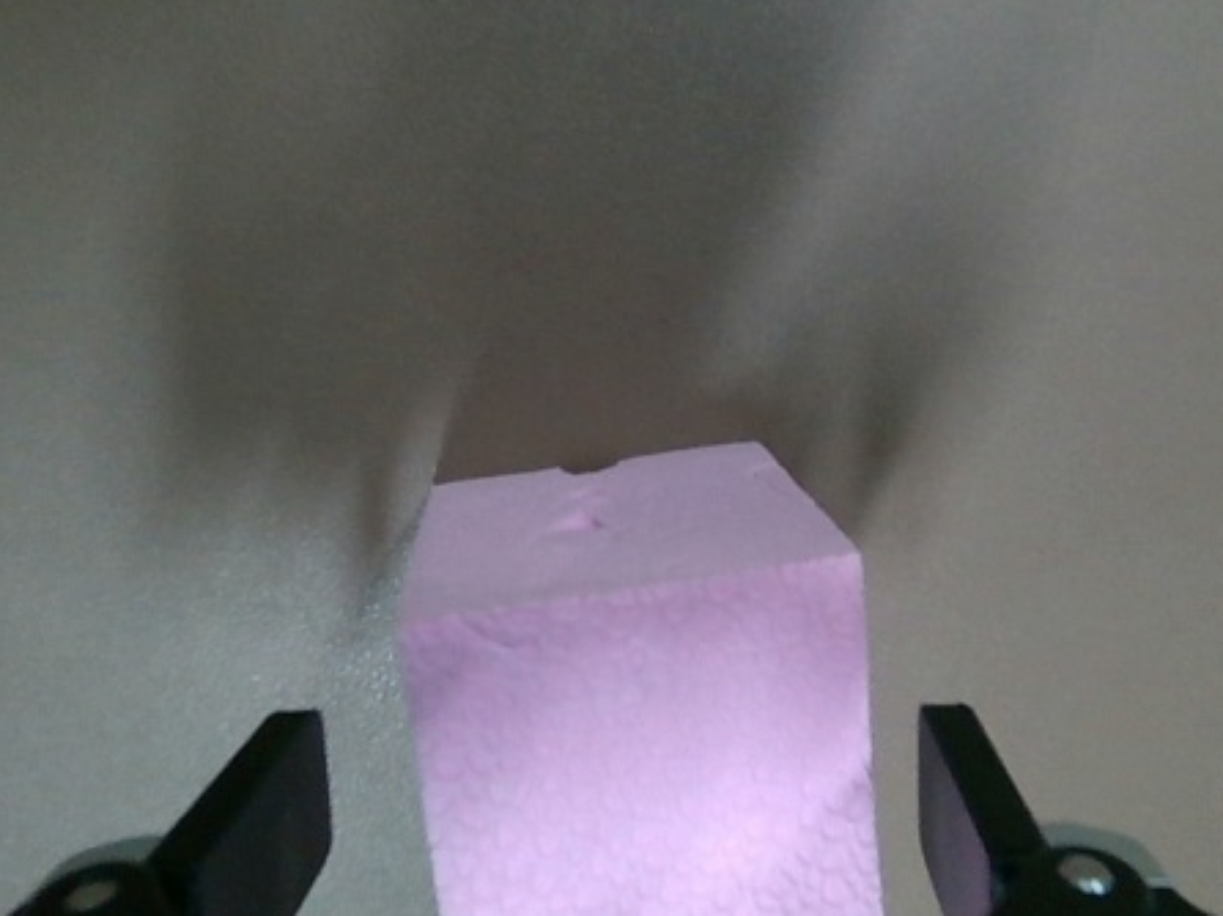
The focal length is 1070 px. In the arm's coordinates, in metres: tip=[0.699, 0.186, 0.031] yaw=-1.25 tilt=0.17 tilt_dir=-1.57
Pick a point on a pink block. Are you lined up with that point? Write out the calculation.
Pink block: pixel (637, 634)
Spot straight below the gripper: (624, 725)
Error right in the picture ≈ -0.001 m
Error up in the picture ≈ 0.027 m
Picture right, in the arm's axes = (cos(yaw), sin(yaw)) = (cos(-1.25), sin(-1.25)) = (0.315, -0.949)
Picture up, in the arm's axes = (-sin(yaw), cos(yaw)) = (0.949, 0.315)
Move = error right × picture right + error up × picture up = -0.001 × (0.315, -0.949) + 0.027 × (0.949, 0.315) = (0.025, 0.009) m
New position = tip + move = (0.699, 0.186) + (0.025, 0.009) = (0.724, 0.195) m
Length of the move = √(0.025² + 0.009²) = 0.027 m
Lined up (within 0.02 m)? 0.027 ≥ 0.02, so no
